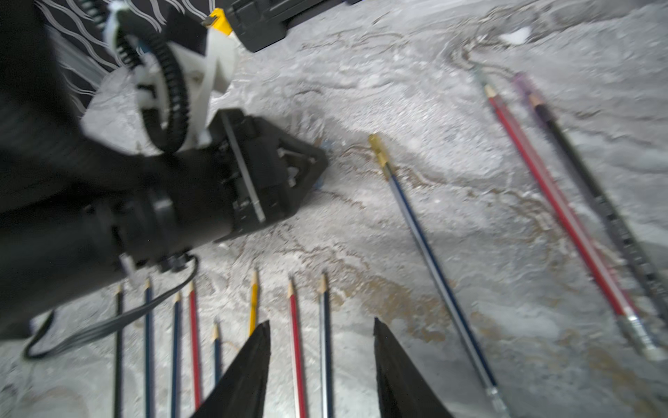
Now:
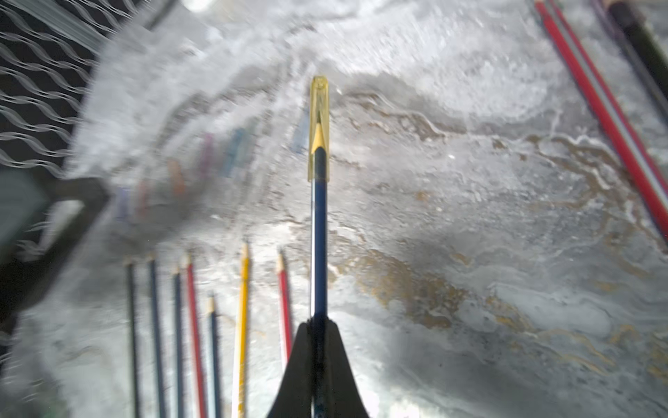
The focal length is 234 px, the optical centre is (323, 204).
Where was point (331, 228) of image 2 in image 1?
[338, 257]
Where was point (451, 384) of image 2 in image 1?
[447, 390]
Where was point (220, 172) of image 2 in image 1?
hidden
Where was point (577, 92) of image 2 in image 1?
[521, 161]
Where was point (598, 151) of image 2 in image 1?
[538, 202]
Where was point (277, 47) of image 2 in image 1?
[288, 102]
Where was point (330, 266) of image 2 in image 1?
[338, 291]
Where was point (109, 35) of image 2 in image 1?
[113, 71]
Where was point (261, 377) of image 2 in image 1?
[269, 402]
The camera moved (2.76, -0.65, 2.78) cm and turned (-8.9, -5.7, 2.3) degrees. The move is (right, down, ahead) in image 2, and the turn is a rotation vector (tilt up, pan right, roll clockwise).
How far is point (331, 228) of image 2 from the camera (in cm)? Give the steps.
Same point in image 1: (338, 257)
Lens distortion: small
Without the rotation = (338, 257) rotated by (8.9, 5.7, -2.3) degrees = (362, 219)
Parallax in x = 362 - 331 = 31 px
Pixels from centre = 362 - 323 = 39 px
Depth = (focal length × move right - pixels from centre × move ahead) / parallax = (234 × 2.76 - 39 × 2.78) / 31 = (645.84 - 108.42) / 31 = 537.42 / 31 = 17.3 cm
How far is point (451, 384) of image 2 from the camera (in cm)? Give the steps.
Same point in image 1: (447, 390)
Lens distortion: small, but non-square pixels can throw off triangulation
Depth ≈ 11.8 cm
